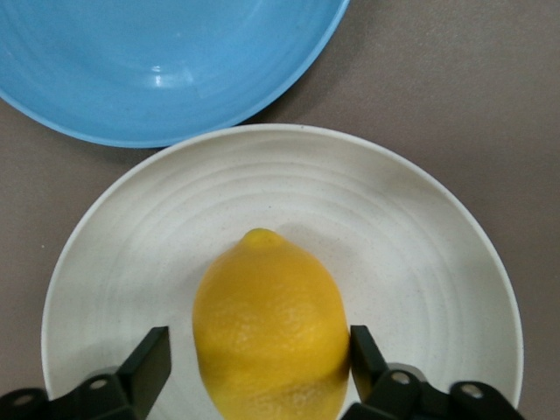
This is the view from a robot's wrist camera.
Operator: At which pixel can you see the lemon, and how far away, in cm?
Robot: (x=269, y=325), 12 centimetres
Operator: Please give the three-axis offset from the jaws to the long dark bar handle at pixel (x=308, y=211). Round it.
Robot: Not visible
